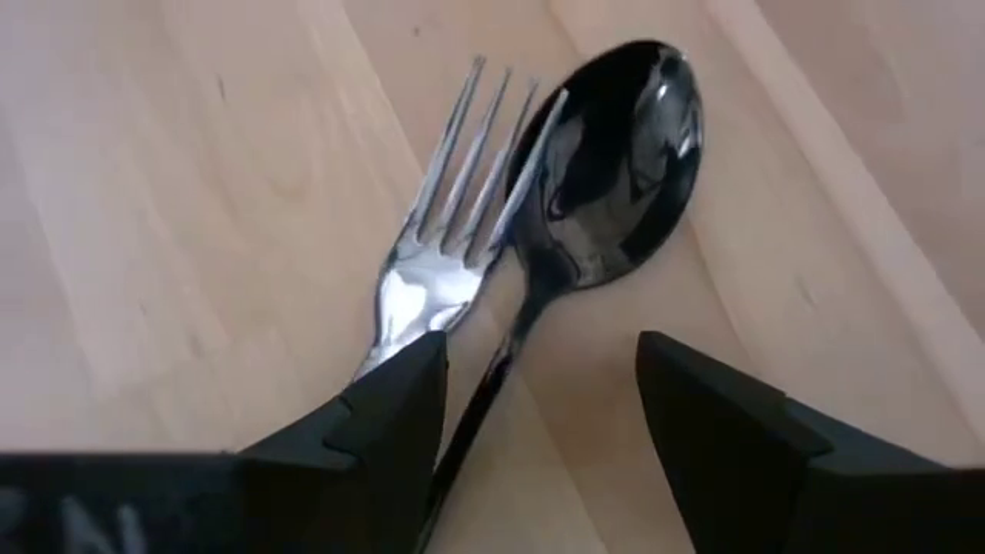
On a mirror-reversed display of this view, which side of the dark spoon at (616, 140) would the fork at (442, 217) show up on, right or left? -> right
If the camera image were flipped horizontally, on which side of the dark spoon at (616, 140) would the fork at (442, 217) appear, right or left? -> right
